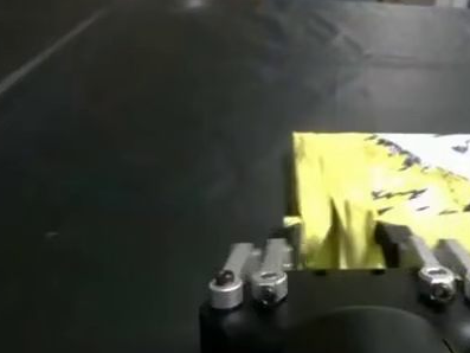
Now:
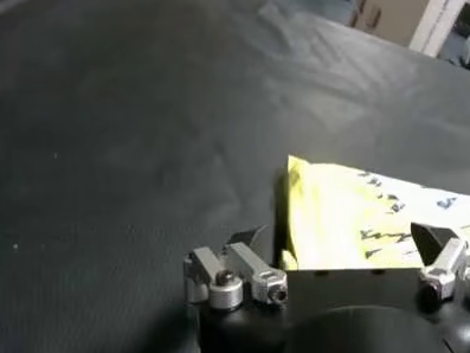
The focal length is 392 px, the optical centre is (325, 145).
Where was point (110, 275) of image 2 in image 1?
[130, 252]
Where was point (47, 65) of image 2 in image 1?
[73, 100]
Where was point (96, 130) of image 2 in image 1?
[114, 143]
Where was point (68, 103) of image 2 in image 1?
[90, 126]
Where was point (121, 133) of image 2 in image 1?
[135, 140]
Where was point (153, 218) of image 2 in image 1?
[164, 203]
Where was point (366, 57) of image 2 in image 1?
[366, 24]
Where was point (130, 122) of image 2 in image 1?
[143, 130]
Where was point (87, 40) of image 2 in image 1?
[103, 73]
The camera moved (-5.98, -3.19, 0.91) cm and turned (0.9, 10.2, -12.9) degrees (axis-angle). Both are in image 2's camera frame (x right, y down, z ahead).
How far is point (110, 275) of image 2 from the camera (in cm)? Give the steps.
In image 1: (130, 252)
Lens distortion: small
With the camera's turn undone = (130, 252) rotated by (-0.9, -10.2, 12.9) degrees = (10, 211)
Parallax in x = 10 - 110 = -100 px
Pixels from centre = 10 - 325 = -315 px
Depth = (focal length * move right - pixels from centre * move ahead) / parallax = (392 * (-5.98) - (-315) * 0.91) / (-100) = (-2344.16 - (-286.65)) / (-100) = -2057.51 / (-100) = 20.6 cm
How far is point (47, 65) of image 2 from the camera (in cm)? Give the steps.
In image 1: (73, 100)
Lens distortion: small
With the camera's turn undone = (73, 100) rotated by (-0.9, -10.2, 12.9) degrees = (-19, 29)
Parallax in x = -19 - 47 = -66 px
Pixels from centre = -19 - 325 = -344 px
Depth = (focal length * move right - pixels from centre * move ahead) / parallax = (392 * (-5.98) - (-344) * 0.91) / (-66) = (-2344.16 - (-313.04)) / (-66) = -2031.12 / (-66) = 30.8 cm
